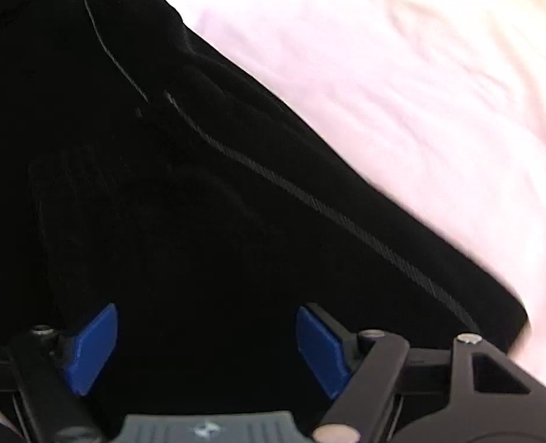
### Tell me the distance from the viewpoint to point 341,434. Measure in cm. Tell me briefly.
Looks like 6 centimetres.

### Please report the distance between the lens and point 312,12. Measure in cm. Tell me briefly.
Somewhere near 37 centimetres.

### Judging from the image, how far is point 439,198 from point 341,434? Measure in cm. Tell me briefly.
Best guess: 26 centimetres.

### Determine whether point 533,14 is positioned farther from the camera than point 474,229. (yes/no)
yes

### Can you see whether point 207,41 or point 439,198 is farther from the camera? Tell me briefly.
Point 207,41 is further away.

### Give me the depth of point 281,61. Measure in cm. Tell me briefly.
The camera is 34 centimetres from point 281,61.

